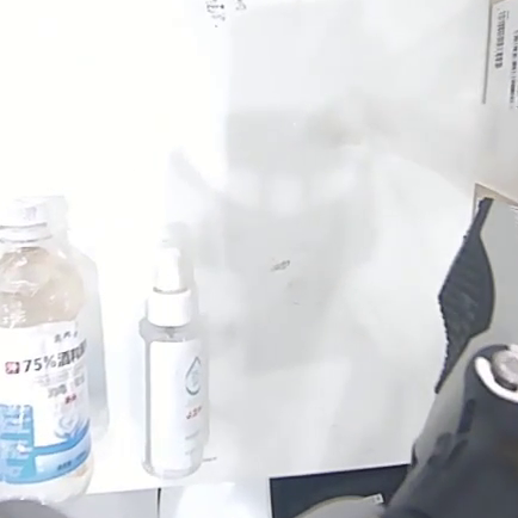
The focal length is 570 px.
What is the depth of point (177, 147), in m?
0.354
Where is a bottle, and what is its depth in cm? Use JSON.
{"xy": [170, 330], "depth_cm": 33.9}
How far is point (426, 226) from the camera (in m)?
0.363
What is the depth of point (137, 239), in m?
0.361
